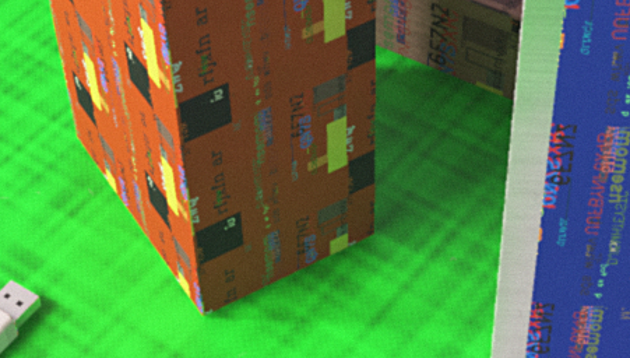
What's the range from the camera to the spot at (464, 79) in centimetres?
around 53 cm

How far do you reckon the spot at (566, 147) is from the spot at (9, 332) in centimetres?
around 18 cm

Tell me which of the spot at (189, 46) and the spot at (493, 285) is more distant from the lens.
the spot at (493, 285)

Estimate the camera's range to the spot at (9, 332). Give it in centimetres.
around 46 cm

